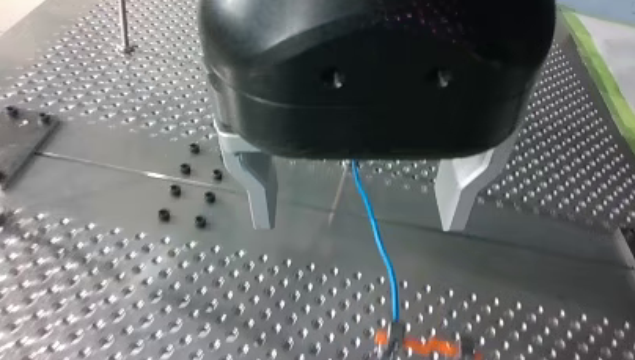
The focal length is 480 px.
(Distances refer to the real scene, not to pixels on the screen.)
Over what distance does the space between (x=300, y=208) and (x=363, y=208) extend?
0.203 ft

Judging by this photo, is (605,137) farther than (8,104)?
Yes

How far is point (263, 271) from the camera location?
0.384m

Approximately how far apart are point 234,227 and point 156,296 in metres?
0.089

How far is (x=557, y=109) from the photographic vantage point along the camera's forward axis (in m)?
0.668

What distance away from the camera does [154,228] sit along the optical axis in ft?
1.296

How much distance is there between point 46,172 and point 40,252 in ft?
0.290

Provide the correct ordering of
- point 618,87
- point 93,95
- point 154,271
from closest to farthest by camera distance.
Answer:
point 154,271
point 93,95
point 618,87

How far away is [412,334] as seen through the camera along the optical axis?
368mm

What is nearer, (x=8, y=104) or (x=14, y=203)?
(x=14, y=203)

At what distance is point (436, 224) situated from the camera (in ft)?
1.508

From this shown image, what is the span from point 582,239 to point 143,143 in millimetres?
447

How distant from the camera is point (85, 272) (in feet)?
1.164

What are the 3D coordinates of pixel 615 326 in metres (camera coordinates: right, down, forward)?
(0.258, 0.127, 0.409)

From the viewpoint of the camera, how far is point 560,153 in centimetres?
59.0

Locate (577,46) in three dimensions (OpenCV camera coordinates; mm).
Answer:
(458, -235, 846)

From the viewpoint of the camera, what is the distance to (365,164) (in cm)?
50.7
